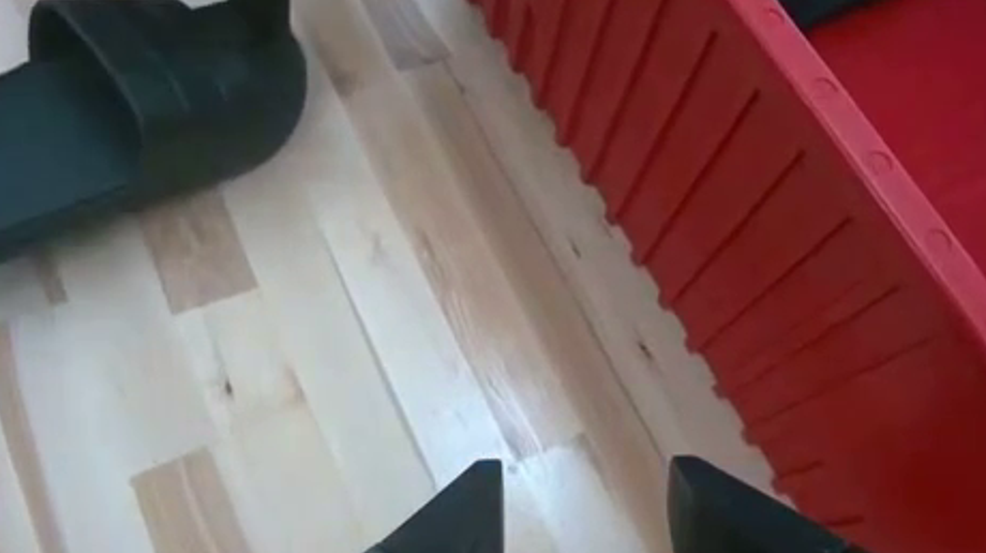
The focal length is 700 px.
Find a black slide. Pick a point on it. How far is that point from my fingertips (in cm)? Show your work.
Where the fingertips would meet: pixel (589, 480), depth ≈ 10.9 cm
Black slide: pixel (151, 101), depth ≈ 34.3 cm
Forward = object depth - fingertip depth = 34.3 - 10.9 = 23.4 cm
Right of the fingertips ≈ -19.5 cm
Down from the fingertips ≈ -14.8 cm
Distance = sqrt(forward^2 + right^2 + down^2) = sqrt(23.4^2 + (-19.5)^2 + (-14.8)^2) = 33.9 cm
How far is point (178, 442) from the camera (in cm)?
34.5
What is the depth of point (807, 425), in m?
0.352
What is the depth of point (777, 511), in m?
0.084
